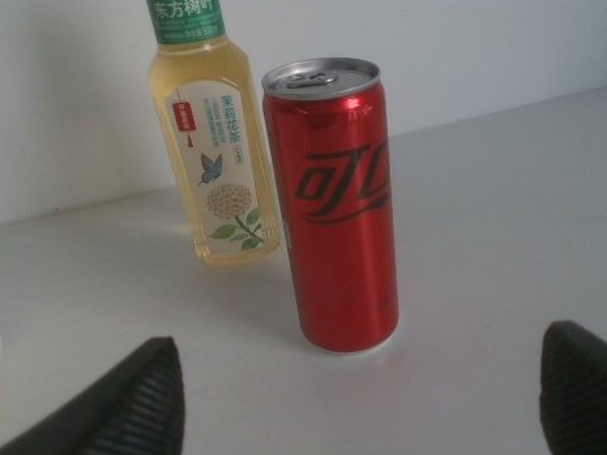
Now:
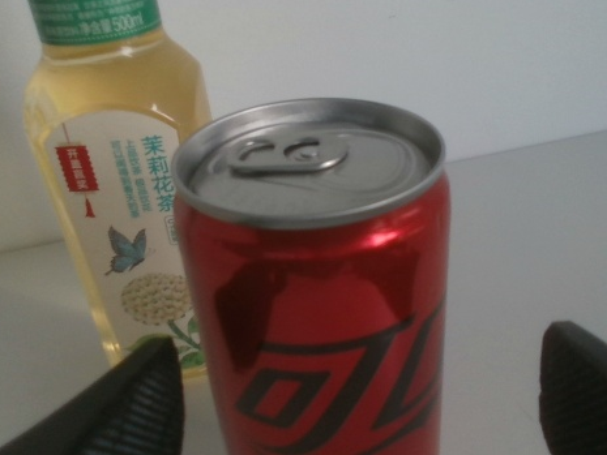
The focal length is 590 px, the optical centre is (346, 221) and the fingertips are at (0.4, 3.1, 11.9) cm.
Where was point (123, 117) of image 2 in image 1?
[210, 84]
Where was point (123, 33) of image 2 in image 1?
[207, 36]
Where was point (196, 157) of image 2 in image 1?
[272, 82]
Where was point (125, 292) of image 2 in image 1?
[210, 196]
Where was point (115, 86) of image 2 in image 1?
[204, 67]
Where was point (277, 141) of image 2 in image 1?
[306, 75]
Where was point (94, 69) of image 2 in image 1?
[191, 57]
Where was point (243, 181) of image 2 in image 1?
[293, 89]
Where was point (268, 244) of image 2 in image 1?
[306, 108]
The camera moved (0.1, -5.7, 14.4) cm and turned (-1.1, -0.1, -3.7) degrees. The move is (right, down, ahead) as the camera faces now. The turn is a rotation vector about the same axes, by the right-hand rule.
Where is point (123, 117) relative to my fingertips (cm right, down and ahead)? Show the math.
Match in image 1: (210, 84)
Lens distortion: small
Corrected for the turn = (210, 84) rotated by (1.1, 0.1, 3.7) degrees = (220, 64)
Parallax in x = 220 - 123 = 97 px
Pixels from centre = 220 - 346 = -126 px
Depth = (focal length * move right - pixels from centre * move ahead) / parallax = (590 * 0.1 - (-126) * 14.4) / 97 = (59 - (-1814.4)) / 97 = 1873.4 / 97 = 19.3 cm
Right of the camera = (x - centre x) * depth / focal length = (123 - 346) * 19.3 / 590 = -7.3 cm
Down from the camera = (y - centre y) * depth / focal length = (117 - 221) * 19.3 / 590 = -3.4 cm
From the fingertips = (right, down, depth) - fingertips = (-7.3, -3.4, 19.3) - (0.4, 3.1, 11.9) = (-7.7, -6.5, 7.4) cm
Between the fingers? no
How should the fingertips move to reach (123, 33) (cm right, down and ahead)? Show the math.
Match in image 1: (207, 36)
Lens distortion: small
Corrected for the turn = (207, 36) rotated by (1.1, 0.1, 3.7) degrees = (220, 15)
Parallax in x = 220 - 123 = 97 px
Pixels from centre = 220 - 346 = -126 px
Depth = (focal length * move right - pixels from centre * move ahead) / parallax = (590 * 0.1 - (-126) * 14.4) / 97 = (59 - (-1814.4)) / 97 = 1873.4 / 97 = 19.3 cm
Right of the camera = (x - centre x) * depth / focal length = (123 - 346) * 19.3 / 590 = -7.3 cm
Down from the camera = (y - centre y) * depth / focal length = (33 - 221) * 19.3 / 590 = -6.1 cm
From the fingertips = (right, down, depth) - fingertips = (-7.3, -6.1, 19.3) - (0.4, 3.1, 11.9) = (-7.7, -9.2, 7.4) cm
Between the fingers? no
